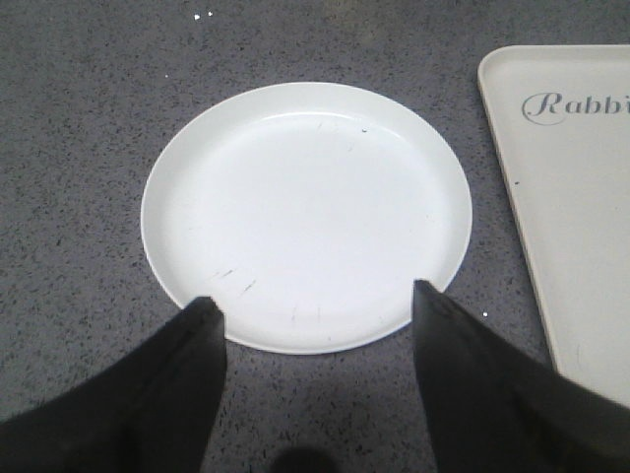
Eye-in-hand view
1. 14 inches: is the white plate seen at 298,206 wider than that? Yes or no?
No.
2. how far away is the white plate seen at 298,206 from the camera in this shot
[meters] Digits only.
0.293
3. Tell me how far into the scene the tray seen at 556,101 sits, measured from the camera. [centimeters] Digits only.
33.3
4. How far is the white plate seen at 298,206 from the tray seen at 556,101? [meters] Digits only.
0.194
